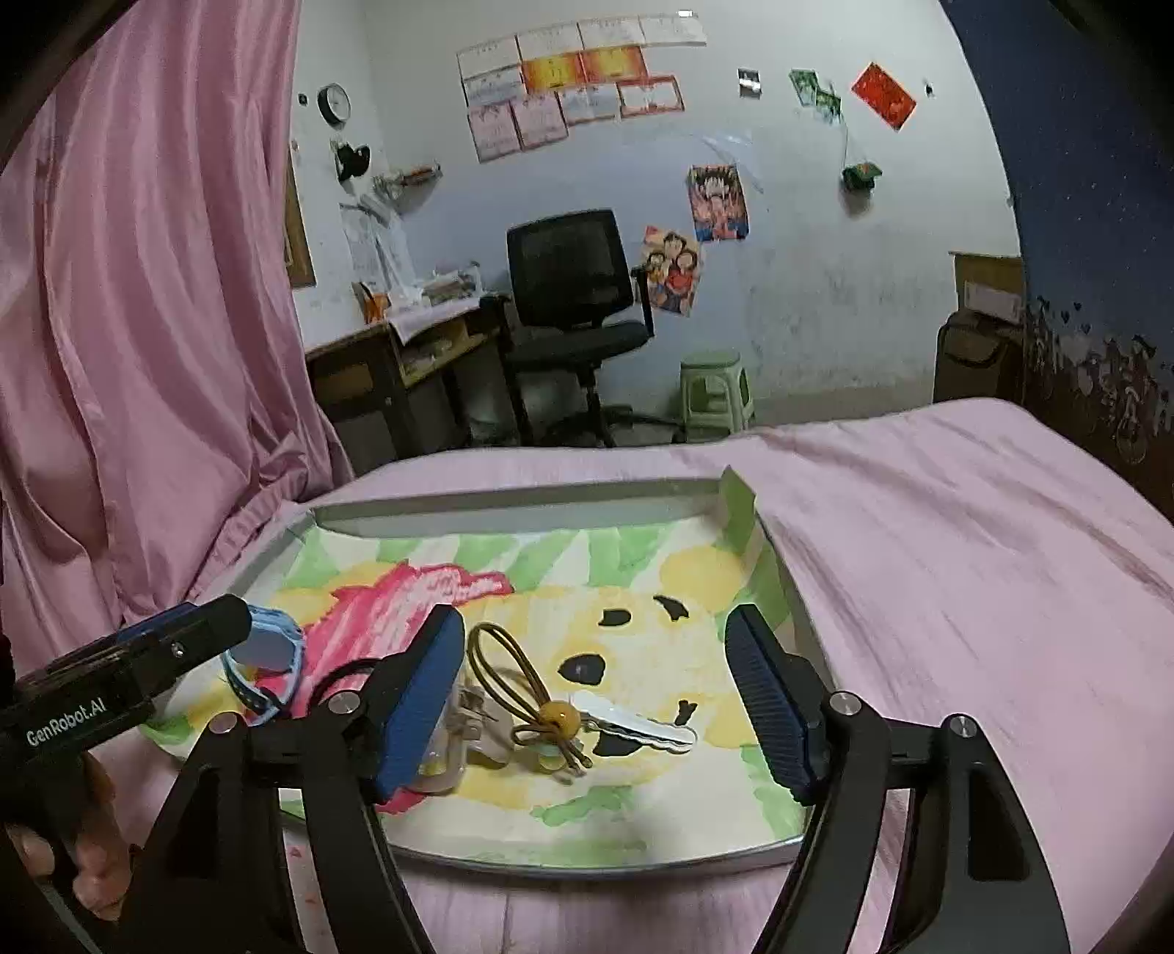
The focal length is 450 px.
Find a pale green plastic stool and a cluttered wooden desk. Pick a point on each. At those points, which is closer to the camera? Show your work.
Pale green plastic stool: pixel (715, 392), depth ≈ 171.4 cm
Cluttered wooden desk: pixel (396, 352), depth ≈ 86.6 cm
Compare the depths: 86.6 < 171.4
Closer: cluttered wooden desk
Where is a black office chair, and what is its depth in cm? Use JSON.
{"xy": [569, 293], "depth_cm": 162.0}
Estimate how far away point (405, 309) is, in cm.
135.5
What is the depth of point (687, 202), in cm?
161.2
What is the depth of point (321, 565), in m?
0.304
